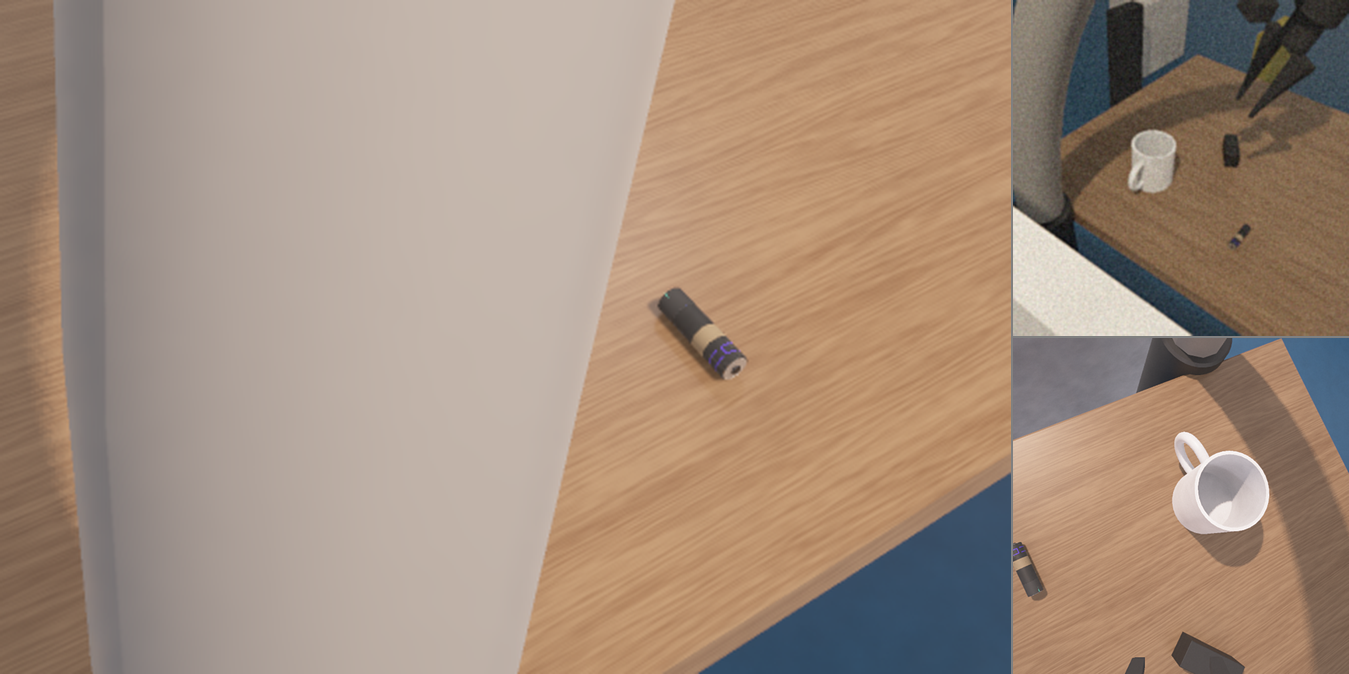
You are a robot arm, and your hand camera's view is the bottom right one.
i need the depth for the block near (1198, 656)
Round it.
30 cm
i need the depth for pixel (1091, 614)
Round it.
31 cm
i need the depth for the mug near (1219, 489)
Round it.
36 cm
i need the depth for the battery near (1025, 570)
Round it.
29 cm
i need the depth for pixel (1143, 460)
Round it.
34 cm
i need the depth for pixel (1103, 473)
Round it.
33 cm
